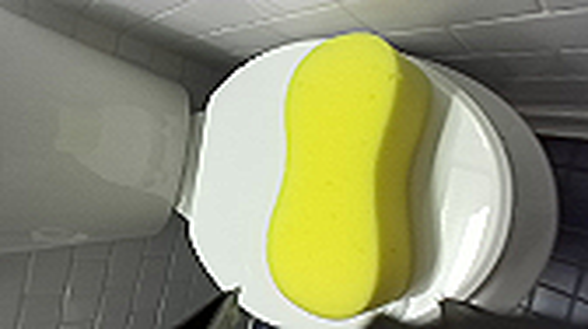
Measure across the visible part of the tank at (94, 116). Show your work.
True size ≈ 34.6 cm
Opposite edges: (94, 50), (94, 239)
Size in the image = 239 − 50 = 189 px
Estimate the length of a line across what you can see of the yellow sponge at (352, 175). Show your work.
True size ≈ 10.4 cm
Opposite edges: (289, 169), (408, 181)
Size in the image = √((408 − 289)² + (181 − 169)²) = 120 px
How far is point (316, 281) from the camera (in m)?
0.256
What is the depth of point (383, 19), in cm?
33.6
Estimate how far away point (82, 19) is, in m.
0.611
